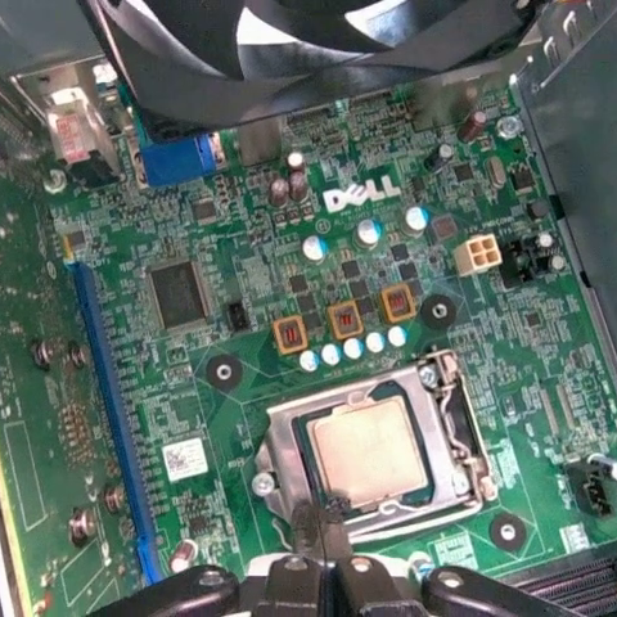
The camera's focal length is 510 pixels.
Measured across, the cpu comes to 3 centimeters.
The 3D distance between the cpu at (x=372, y=450) and the black fan at (x=295, y=39) comes to 12 centimeters.
From where the picture was taken, the green motherboard is about 17 centimeters away.
